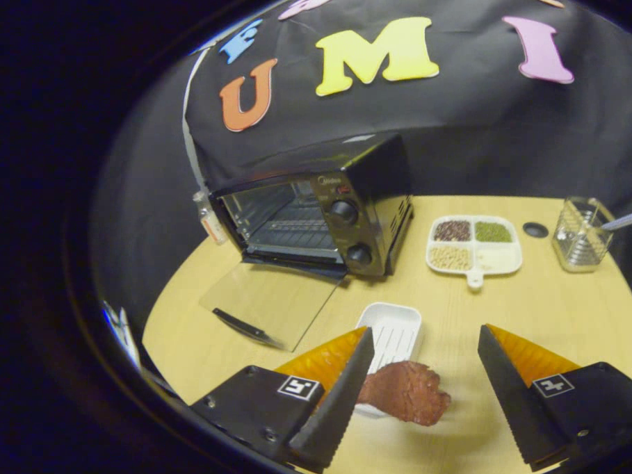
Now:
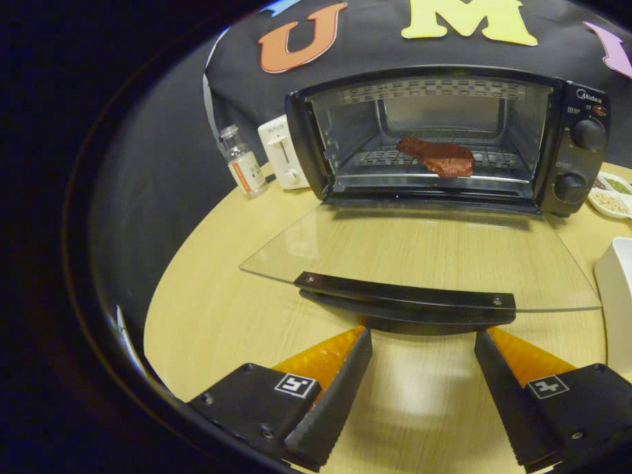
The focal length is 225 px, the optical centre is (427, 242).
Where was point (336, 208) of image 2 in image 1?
[252, 263]
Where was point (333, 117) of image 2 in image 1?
[241, 204]
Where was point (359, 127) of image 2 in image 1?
[269, 202]
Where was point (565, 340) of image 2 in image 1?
hidden
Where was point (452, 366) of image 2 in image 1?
[262, 358]
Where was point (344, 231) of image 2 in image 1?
[253, 278]
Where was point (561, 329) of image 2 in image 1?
hidden
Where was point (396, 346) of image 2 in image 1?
[248, 343]
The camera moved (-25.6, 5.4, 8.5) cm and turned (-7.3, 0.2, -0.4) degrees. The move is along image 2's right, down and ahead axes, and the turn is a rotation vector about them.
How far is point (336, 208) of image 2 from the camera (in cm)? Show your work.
Same point in image 1: (252, 263)
Lens distortion: too large to triangulate
Estimated depth ≈ 31.0 cm
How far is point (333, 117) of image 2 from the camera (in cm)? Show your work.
Same point in image 1: (241, 204)
Lens distortion: too large to triangulate
Estimated depth ≈ 22.8 cm
